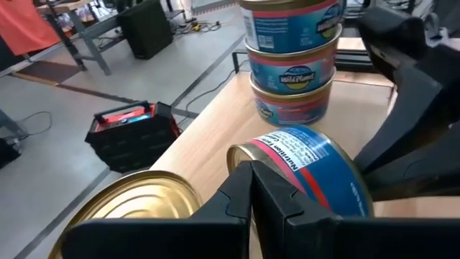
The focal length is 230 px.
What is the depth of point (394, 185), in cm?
11.4
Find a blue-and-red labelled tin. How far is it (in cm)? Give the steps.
Location: (296, 150)
Edges: (249, 141), (367, 188)
Apparent size = √((367 - 249)² + (188 - 141)²) = 127 px
Actual size ≈ 6.2 cm
Depth = focal length · actual size / apparent size = 230 · 6.2 / 127 = 11.2 cm
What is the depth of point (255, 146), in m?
0.120
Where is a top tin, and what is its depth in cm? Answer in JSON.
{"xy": [152, 193], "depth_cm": 13.5}
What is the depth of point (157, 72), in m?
2.745
